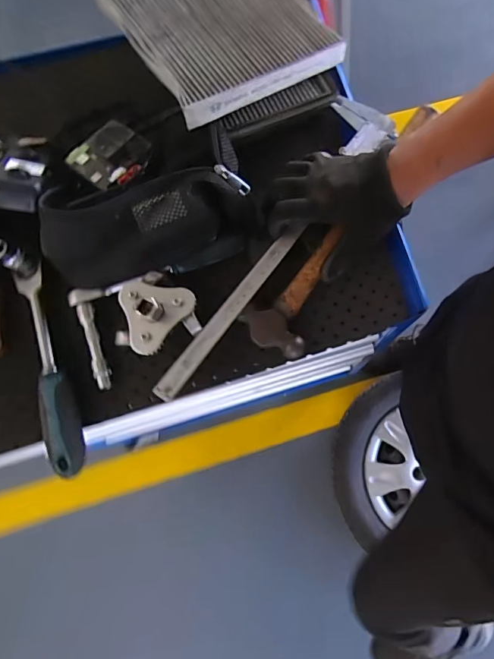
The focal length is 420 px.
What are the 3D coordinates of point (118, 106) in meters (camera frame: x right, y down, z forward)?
(-0.150, -0.278, 0.535)

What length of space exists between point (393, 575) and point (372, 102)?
5.537 feet

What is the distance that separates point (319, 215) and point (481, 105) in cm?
18.5

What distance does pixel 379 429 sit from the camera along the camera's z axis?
1147 mm

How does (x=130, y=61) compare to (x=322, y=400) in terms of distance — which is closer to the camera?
(x=130, y=61)

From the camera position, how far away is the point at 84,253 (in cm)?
45.3

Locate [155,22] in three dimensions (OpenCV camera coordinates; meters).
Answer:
(-0.094, -0.337, 0.457)

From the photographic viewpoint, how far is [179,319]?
17.35 inches

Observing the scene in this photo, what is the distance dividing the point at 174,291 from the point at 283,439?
1012 millimetres

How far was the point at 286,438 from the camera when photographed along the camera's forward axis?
1.359 metres

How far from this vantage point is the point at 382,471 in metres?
1.125

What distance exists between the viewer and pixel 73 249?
44.9cm

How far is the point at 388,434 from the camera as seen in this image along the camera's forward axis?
113.6 cm

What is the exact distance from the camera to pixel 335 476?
1.148m

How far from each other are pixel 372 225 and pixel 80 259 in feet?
0.971

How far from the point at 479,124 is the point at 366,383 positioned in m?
1.051

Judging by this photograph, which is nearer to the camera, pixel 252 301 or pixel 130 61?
pixel 252 301

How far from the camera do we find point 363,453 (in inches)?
45.09

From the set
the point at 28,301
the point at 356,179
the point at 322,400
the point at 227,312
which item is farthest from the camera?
the point at 322,400

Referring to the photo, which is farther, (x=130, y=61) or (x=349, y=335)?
(x=130, y=61)

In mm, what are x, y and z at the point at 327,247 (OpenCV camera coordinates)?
(91, -90, 437)

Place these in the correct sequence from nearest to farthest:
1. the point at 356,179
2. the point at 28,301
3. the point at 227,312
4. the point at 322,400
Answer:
1. the point at 356,179
2. the point at 227,312
3. the point at 28,301
4. the point at 322,400

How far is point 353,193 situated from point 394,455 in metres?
0.924
